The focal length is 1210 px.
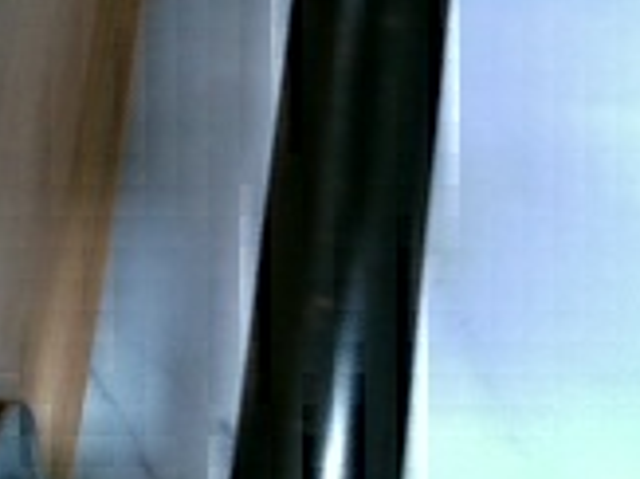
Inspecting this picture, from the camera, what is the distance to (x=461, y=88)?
24.7cm

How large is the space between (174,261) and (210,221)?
0.034 feet

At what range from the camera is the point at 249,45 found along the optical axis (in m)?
0.245

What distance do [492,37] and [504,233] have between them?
4.1 centimetres

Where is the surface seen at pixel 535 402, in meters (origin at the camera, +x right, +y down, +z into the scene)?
(0.042, 0.031, 0.239)

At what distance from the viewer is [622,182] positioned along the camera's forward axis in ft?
0.805

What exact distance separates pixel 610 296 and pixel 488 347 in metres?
0.026

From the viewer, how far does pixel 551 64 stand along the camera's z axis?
24.8cm

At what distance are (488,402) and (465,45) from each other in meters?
0.072

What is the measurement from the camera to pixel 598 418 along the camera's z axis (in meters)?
0.239

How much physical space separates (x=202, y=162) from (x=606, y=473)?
9.9cm

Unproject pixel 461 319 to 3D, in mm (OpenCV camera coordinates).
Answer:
(28, 16, 241)

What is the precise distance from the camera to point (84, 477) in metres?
0.233

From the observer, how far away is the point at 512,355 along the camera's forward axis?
24.0cm

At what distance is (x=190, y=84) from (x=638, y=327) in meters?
0.101

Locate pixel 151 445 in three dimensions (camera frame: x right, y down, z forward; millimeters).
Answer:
(-32, 39, 234)

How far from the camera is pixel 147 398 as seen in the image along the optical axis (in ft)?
0.772

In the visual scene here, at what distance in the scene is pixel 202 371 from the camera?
23.7 cm
